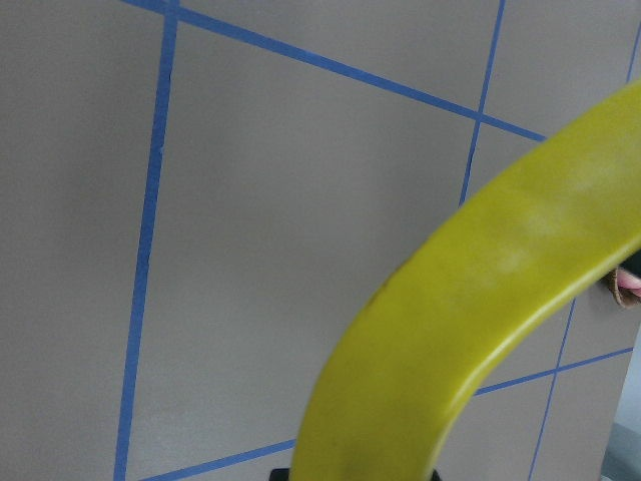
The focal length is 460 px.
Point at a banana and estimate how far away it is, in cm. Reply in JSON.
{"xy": [542, 232], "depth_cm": 9.5}
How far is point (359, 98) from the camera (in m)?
0.468
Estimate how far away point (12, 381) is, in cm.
33.7
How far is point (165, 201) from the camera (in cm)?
37.5
